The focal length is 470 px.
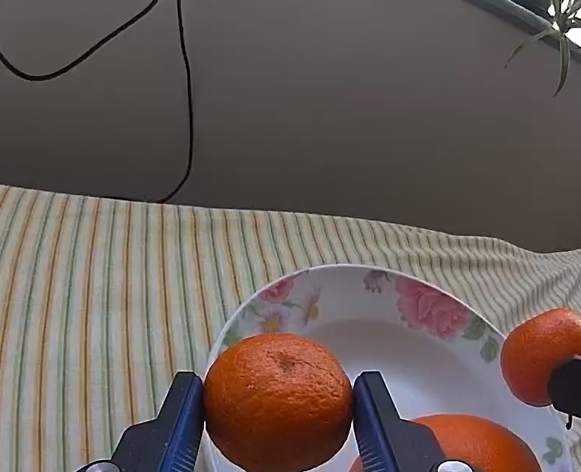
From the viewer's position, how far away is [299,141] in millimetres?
492

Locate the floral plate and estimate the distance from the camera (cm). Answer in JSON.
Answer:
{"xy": [327, 292], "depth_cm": 22.1}

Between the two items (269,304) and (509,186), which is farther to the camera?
(509,186)

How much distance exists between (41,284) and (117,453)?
0.147m

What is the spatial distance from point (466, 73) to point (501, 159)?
151 millimetres

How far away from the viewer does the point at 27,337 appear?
6.94 inches

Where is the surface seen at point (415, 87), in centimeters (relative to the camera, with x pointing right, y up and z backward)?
(13.4, 16.0, -47.5)

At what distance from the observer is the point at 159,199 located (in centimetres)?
49.5

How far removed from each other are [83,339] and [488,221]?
1.983 feet

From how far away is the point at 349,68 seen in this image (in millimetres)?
445

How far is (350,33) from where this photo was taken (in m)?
0.419

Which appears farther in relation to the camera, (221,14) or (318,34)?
(318,34)

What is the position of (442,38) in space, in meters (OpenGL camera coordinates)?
(0.159, 0.207, -0.439)

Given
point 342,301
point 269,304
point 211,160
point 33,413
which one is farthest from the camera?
point 211,160

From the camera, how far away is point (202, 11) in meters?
0.373

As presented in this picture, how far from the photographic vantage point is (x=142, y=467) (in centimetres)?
7.7

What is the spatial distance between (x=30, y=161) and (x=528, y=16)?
557mm

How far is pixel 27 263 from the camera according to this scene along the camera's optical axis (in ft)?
0.672

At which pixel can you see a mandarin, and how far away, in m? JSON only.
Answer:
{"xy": [279, 414], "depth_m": 0.101}
